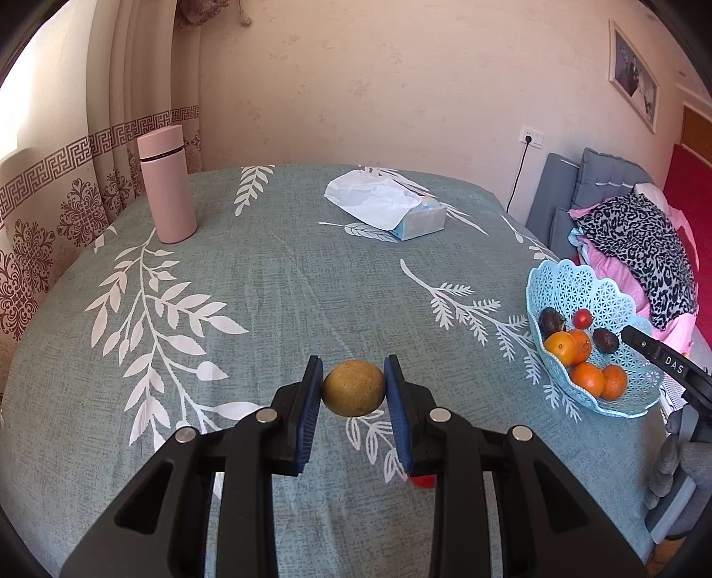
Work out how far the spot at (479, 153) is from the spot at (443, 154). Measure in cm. 20.1
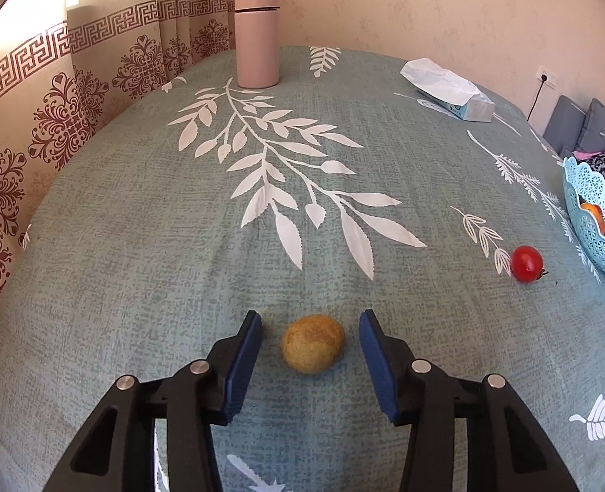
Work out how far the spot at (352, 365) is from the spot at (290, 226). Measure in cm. 9.5
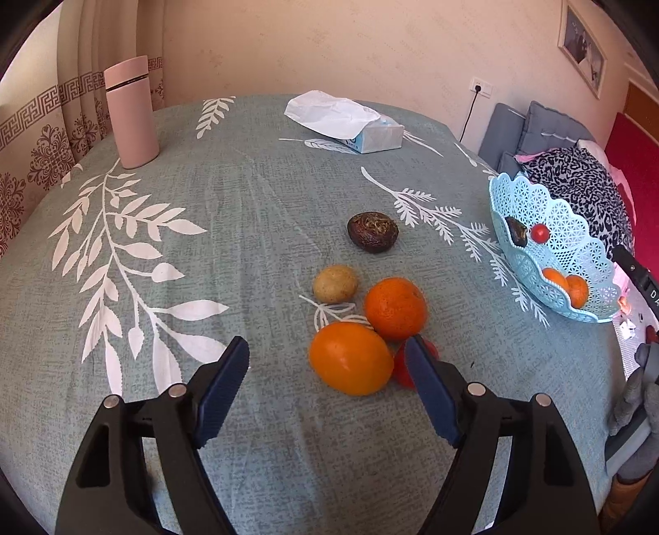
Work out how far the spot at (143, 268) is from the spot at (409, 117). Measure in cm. 54.4
